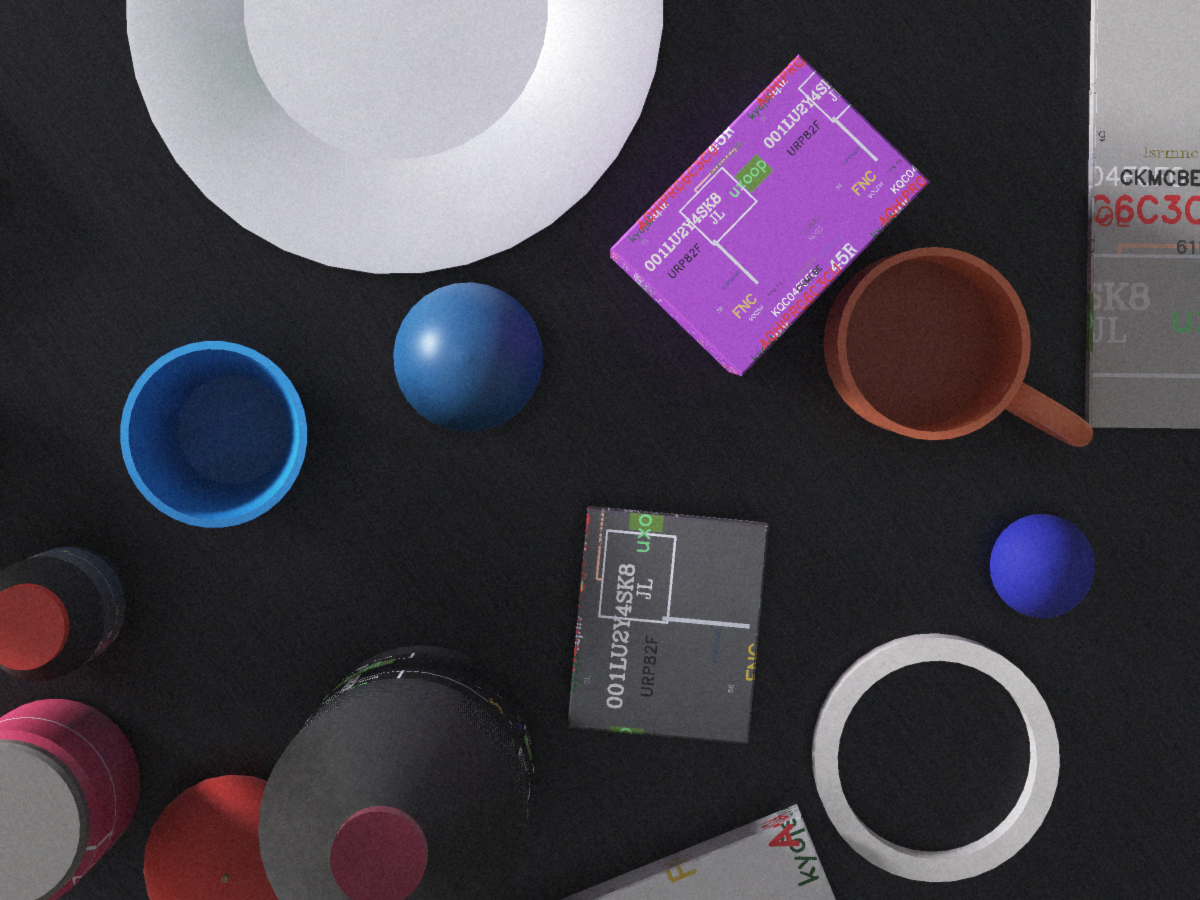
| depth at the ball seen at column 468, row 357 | 155 cm. |
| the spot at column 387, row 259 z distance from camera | 160 cm. |
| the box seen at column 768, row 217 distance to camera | 145 cm. |
